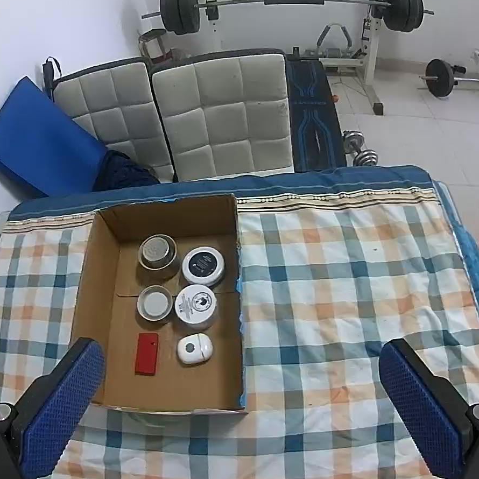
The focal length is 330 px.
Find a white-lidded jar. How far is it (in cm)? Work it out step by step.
Position in the image: (195, 303)
Endpoints: (174, 306), (217, 306)
Apparent span = 217 - 174 = 43 px
True span: about 7.0 cm
Depth = focal length * true span / apparent span = 330 * 7.0 / 43 = 53.7 cm
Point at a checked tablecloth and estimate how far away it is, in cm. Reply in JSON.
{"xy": [351, 311], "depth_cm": 52.8}
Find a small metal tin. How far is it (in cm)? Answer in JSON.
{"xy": [154, 303], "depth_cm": 55.0}
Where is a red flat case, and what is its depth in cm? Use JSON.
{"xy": [147, 353], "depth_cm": 51.4}
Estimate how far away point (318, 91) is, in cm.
174.7
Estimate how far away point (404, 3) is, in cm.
130.2
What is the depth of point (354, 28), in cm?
179.7
